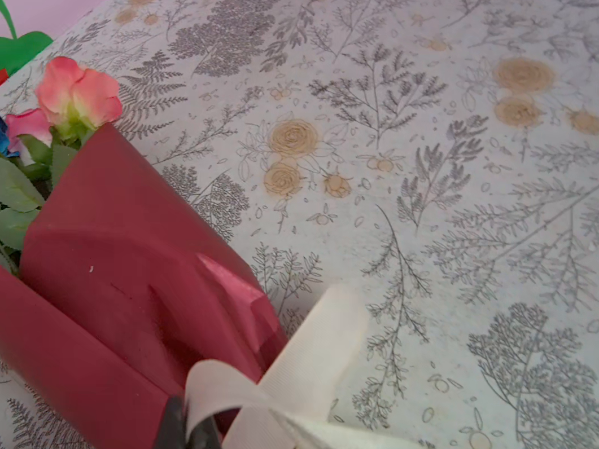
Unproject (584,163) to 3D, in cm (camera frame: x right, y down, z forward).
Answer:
(17.6, -4.0, 31.0)

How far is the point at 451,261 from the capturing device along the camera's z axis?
0.884 feet

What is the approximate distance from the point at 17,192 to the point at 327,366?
227 millimetres

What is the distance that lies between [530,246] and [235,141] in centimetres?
20.4

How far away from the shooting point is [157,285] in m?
0.195

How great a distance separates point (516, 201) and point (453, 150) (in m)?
0.049

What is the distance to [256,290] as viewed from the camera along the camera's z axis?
212 mm

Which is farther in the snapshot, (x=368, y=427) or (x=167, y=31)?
(x=167, y=31)

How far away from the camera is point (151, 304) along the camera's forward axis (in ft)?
0.645

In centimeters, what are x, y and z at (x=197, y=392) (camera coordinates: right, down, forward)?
(-2.6, 4.0, 9.5)

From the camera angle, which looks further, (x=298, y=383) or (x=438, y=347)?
(x=438, y=347)

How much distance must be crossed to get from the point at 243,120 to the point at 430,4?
0.221 meters

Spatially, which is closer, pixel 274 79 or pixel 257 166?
pixel 257 166

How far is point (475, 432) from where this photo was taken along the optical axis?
0.224 m

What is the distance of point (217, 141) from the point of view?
0.316m

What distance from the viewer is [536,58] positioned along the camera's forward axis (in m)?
0.364

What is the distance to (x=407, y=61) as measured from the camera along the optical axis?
0.365 m
